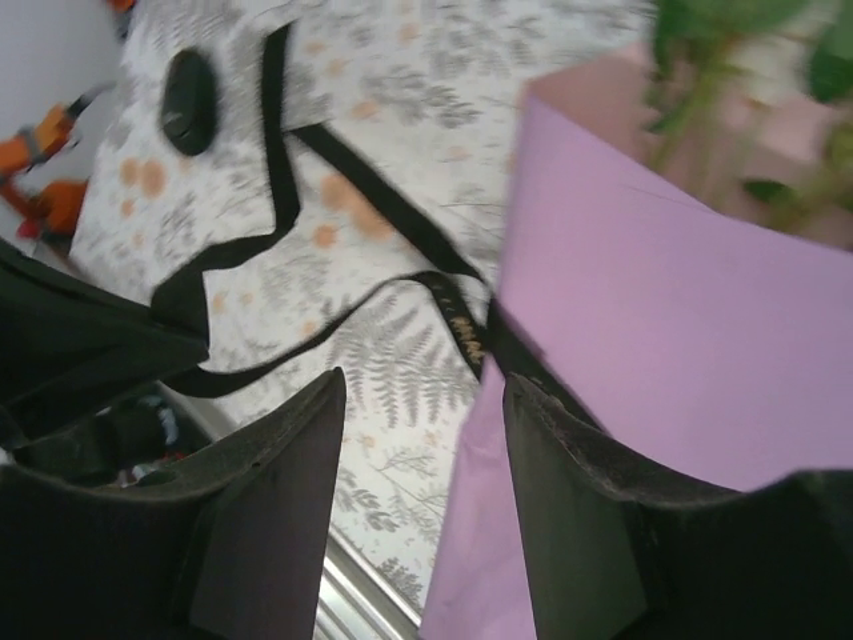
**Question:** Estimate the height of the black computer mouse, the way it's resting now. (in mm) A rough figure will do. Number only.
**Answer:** 30

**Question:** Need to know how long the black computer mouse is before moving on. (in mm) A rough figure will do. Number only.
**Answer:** 96

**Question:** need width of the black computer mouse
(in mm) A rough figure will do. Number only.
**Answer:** 48

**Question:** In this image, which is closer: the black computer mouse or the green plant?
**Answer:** green plant

